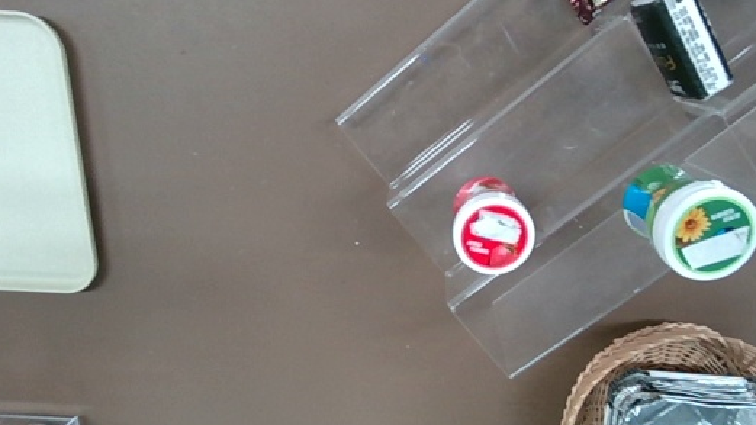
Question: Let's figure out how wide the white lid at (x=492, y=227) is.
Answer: Approximately 54 mm.

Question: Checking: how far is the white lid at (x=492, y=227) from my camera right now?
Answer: Approximately 373 mm.

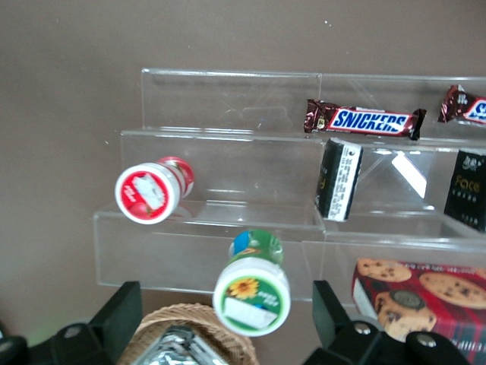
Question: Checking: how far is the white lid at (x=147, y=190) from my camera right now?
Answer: Approximately 260 mm.

